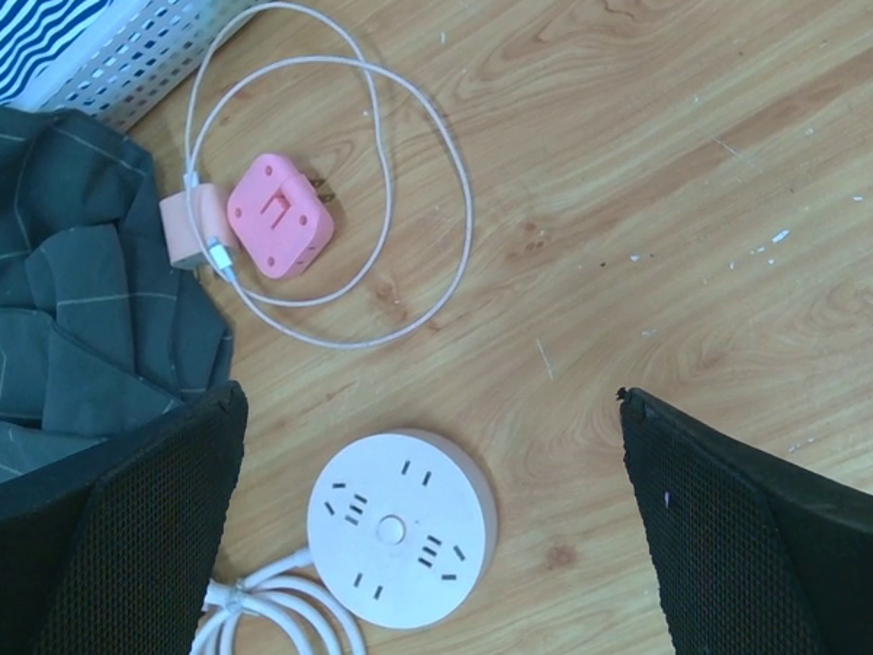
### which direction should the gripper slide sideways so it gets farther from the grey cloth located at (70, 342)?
right

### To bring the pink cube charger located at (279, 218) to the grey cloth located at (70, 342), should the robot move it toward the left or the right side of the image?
left

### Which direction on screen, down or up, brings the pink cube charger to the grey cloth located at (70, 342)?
down

